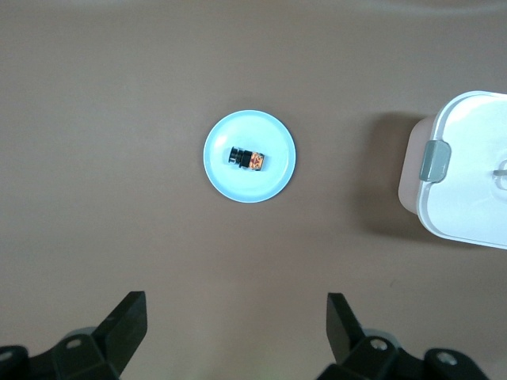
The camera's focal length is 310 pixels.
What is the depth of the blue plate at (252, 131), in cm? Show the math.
True size ≈ 18.5 cm
Opposite edges: (249, 110), (249, 202)
Apparent size = 202 − 110 = 92 px
Depth = focal length × true size / apparent size = 310 × 18.5 / 92 = 62.3 cm
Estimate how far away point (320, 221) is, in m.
0.65
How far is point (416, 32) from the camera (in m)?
0.60
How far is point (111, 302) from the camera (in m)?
0.68
